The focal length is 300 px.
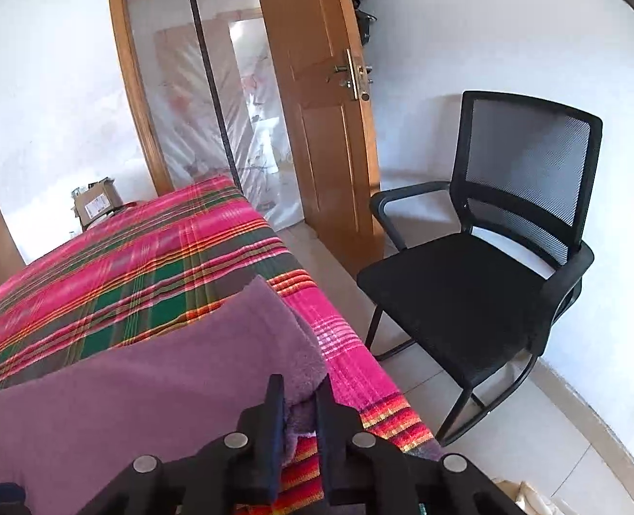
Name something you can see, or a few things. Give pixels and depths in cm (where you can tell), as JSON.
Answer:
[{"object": "cardboard box", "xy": [97, 200], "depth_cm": 114.4}, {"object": "wooden door", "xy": [317, 110], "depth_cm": 120.0}, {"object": "black mesh chair", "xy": [472, 294]}]

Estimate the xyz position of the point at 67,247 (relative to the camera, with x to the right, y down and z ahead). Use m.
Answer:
(-0.584, -0.052, 0.520)

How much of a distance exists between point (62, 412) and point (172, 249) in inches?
9.61

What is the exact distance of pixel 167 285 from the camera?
0.27 m

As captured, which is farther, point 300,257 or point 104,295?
point 300,257

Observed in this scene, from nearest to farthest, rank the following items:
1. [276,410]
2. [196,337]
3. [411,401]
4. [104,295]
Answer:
[276,410] < [196,337] < [104,295] < [411,401]

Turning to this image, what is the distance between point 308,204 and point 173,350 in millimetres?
1769

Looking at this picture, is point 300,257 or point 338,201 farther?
point 300,257

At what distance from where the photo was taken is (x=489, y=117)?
66.0 centimetres

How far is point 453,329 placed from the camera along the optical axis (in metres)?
0.55

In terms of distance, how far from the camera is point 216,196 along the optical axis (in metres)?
0.53

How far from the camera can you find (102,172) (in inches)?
47.28

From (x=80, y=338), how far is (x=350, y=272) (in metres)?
1.31

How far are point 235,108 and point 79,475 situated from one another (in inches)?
75.26

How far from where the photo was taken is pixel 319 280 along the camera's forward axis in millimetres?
1460

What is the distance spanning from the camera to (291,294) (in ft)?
0.73

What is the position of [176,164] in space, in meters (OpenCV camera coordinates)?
(-0.836, -0.592, 1.602)

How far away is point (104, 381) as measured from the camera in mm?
145
